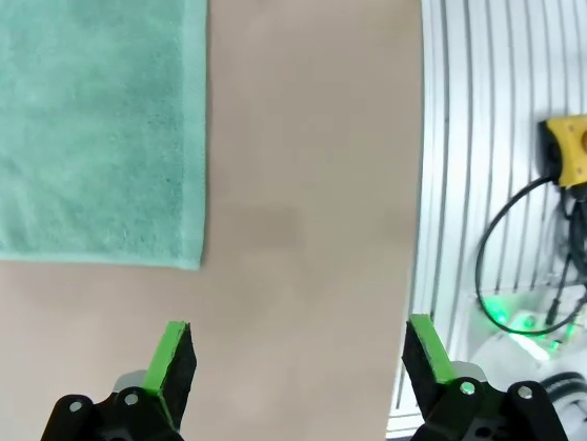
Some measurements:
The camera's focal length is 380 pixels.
Is the surface at <496, 186> nearer to the camera than the surface at <237, 198>, or the other way round?
Options: the surface at <237, 198> | the surface at <496, 186>
Answer:
the surface at <237, 198>
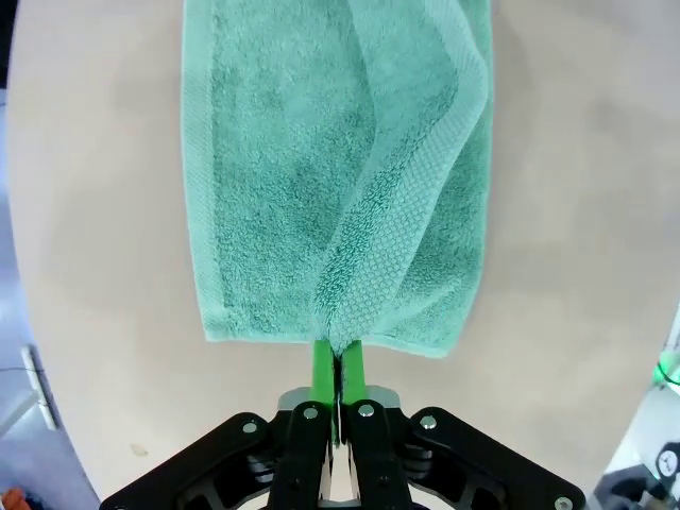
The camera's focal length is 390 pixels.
Is the towel seen at <320, 159> nearer to the camera than the surface at <642, 456>, or the other way round?
Options: the surface at <642, 456> | the towel seen at <320, 159>
Answer:
the towel seen at <320, 159>
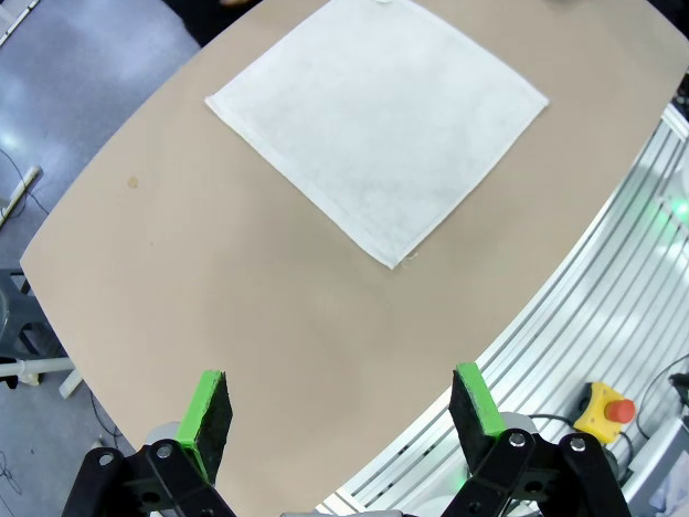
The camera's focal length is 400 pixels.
Is the surface at <245, 139> nearer to the camera than the surface at <39, 459>, or the other way round?
Options: the surface at <39, 459> | the surface at <245, 139>
Answer:
the surface at <245, 139>
